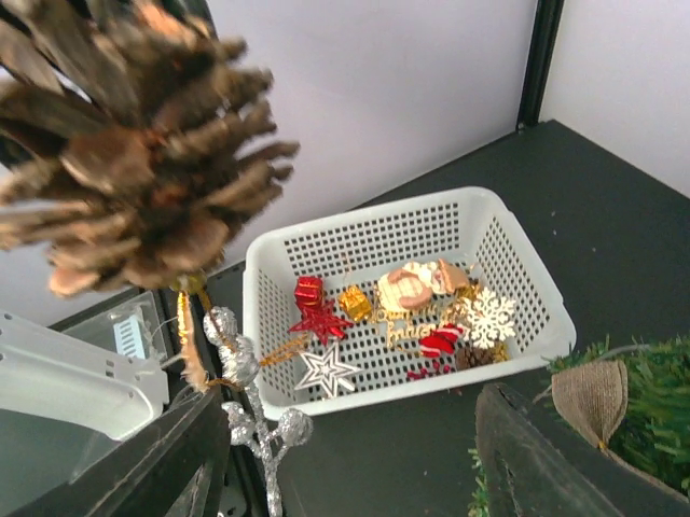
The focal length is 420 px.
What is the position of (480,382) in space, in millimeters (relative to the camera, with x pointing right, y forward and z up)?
(171, 515, -151)

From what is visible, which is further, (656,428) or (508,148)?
(508,148)

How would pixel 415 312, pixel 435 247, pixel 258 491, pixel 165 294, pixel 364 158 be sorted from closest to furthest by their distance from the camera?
1. pixel 258 491
2. pixel 415 312
3. pixel 435 247
4. pixel 165 294
5. pixel 364 158

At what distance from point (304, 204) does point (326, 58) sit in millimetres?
248

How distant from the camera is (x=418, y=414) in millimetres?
506

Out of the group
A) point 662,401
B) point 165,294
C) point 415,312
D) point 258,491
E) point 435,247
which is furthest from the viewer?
point 165,294

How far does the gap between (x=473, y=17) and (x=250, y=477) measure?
0.731 meters

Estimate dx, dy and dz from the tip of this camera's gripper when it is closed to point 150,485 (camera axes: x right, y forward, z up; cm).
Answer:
(-3.0, -3.6, 0.1)

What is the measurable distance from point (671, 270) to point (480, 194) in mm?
280

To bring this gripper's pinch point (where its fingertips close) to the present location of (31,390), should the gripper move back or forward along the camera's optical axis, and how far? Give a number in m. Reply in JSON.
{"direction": "forward", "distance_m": 0.217}

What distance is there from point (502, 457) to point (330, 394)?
1.507 ft

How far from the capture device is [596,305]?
0.555m

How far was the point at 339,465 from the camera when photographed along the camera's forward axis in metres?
0.484

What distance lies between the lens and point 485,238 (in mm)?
583

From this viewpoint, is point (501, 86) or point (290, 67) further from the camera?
point (501, 86)

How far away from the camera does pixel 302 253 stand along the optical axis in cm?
60.9

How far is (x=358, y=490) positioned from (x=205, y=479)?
440 millimetres

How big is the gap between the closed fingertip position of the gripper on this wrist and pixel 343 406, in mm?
351

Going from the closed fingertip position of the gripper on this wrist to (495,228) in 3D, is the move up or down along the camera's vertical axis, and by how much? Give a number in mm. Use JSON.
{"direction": "up", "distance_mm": 74}

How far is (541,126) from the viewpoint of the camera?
2.633ft

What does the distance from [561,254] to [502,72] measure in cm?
36.9

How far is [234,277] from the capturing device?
27.66 inches

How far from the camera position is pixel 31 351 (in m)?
0.303

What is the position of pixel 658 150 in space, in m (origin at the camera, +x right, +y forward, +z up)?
(0.498, 0.654, 0.172)

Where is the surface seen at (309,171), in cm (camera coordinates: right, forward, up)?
(-5.2, 71.5, 14.9)

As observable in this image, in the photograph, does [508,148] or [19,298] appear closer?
[19,298]

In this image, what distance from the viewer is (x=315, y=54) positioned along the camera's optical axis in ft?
1.929
